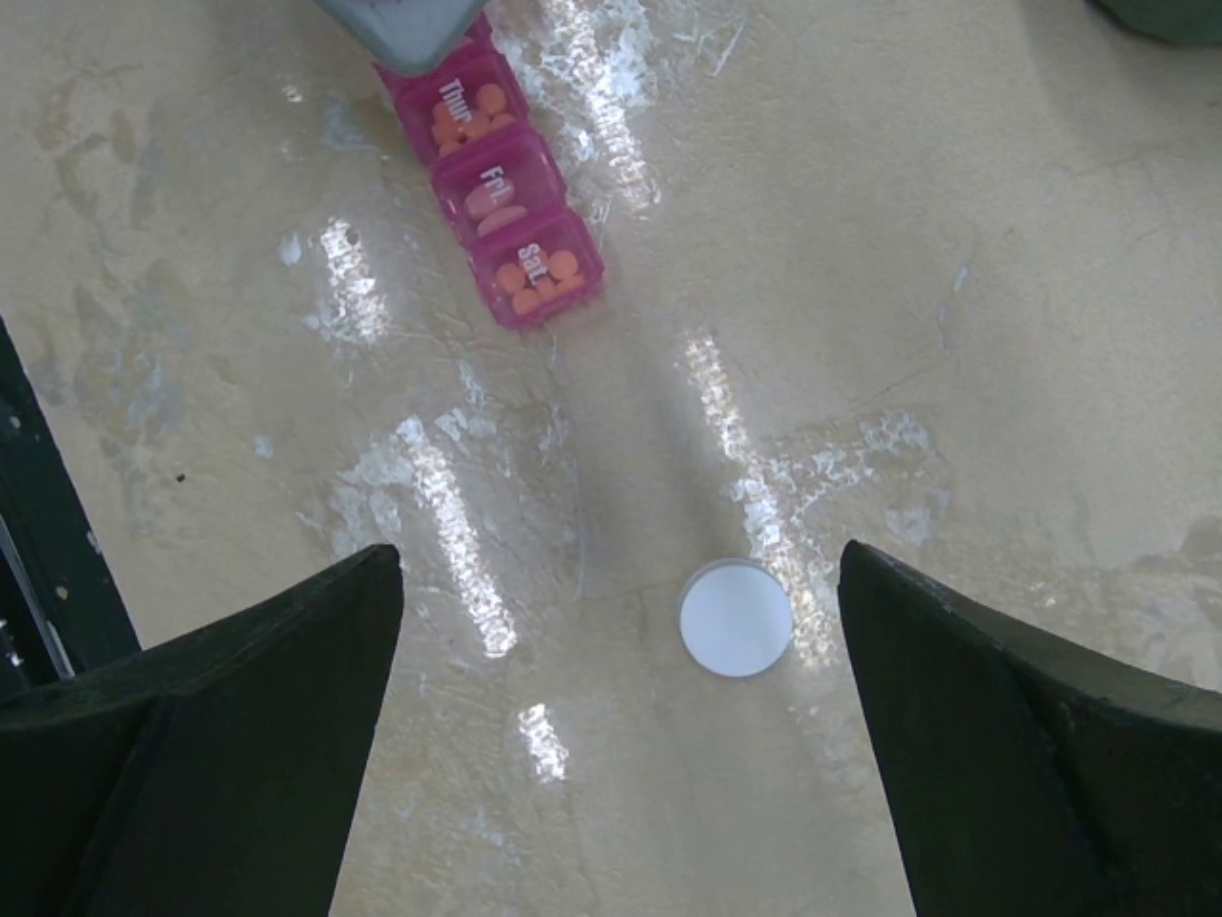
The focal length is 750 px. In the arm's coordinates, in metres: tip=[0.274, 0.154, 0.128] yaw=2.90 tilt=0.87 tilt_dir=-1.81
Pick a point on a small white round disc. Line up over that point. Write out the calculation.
Small white round disc: at (736, 612)
Where the gripper would land: (623, 519)
Gap right in the picture ≈ 0.039 m
Gap up in the picture ≈ -0.032 m
Picture right, in the arm's axes = (cos(yaw), sin(yaw)) = (cos(2.90), sin(2.90)) = (-0.971, 0.239)
Picture up, in the arm's axes = (-sin(yaw), cos(yaw)) = (-0.239, -0.971)
Move = gap right × picture right + gap up × picture up = 0.039 × (-0.971, 0.239) + (-0.032) × (-0.239, -0.971) = (-0.030, 0.040) m
Goal = tip + move = (0.274, 0.154) + (-0.030, 0.040) = (0.244, 0.194) m
Length of the move = √((-0.030)² + 0.040²) = 0.050 m
Already lined up (within 0.02 m)? 0.050 ≥ 0.02, so no
